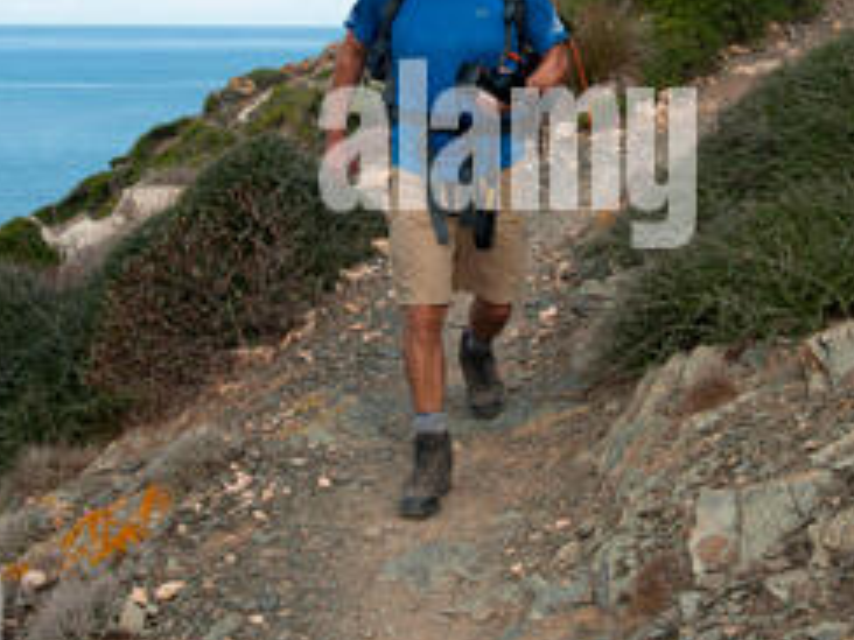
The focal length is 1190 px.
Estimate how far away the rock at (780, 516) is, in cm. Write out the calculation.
Endpoints: (739, 558), (831, 473)
Actual size ~ 39.8 cm
Size in pixels = sqrt((831 - 739)**2 + (558 - 473)**2) = 125 px
Depth = focal length * actual size / size in pixels = 1190 * 39.8 / 125 = 378.9 cm
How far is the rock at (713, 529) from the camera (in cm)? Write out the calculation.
Endpoints: (719, 489), (708, 579)
Actual size ~ 29.1 cm
Size in pixels = sqrt((719 - 708)**2 + (579 - 489)**2) = 91 px
Depth = focal length * actual size / size in pixels = 1190 * 29.1 / 91 = 380.5 cm
